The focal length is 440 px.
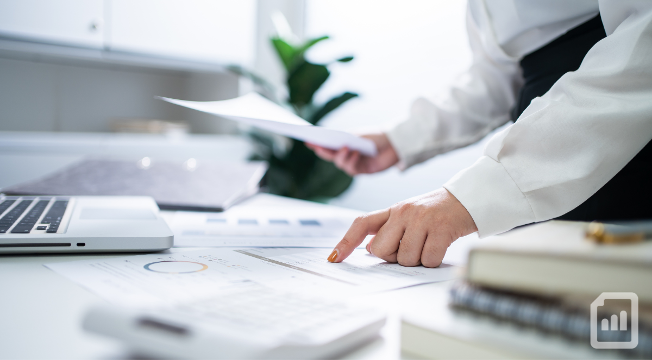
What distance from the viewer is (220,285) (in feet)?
1.36

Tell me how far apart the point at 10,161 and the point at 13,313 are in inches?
70.8

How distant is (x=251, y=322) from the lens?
0.29 metres

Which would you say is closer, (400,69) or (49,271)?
(49,271)

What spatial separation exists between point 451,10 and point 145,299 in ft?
6.18

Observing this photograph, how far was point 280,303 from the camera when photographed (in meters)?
0.33

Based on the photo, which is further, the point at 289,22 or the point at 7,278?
the point at 289,22

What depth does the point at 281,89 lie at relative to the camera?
107 inches

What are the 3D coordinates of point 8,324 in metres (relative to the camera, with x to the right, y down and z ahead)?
(-0.24, 0.11, 0.34)

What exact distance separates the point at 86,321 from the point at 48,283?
0.69 feet

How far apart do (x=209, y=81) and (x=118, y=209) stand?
7.18 ft

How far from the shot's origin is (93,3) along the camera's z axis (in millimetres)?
2020

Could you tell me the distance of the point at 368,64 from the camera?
2355 mm

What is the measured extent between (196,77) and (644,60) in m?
2.61

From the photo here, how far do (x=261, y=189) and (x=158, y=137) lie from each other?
1.12m

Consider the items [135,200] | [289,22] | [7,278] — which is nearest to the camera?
[7,278]

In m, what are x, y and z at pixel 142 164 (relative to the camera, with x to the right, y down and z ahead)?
(-0.46, -0.04, 1.11)

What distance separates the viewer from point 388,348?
0.32 metres

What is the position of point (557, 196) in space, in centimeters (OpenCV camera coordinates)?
(27, 2, 52)

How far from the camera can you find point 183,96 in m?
2.84

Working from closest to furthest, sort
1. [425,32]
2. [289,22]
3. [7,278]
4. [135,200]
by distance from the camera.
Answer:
[7,278], [135,200], [425,32], [289,22]

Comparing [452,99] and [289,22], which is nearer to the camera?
[452,99]

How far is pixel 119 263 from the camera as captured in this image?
0.50 meters
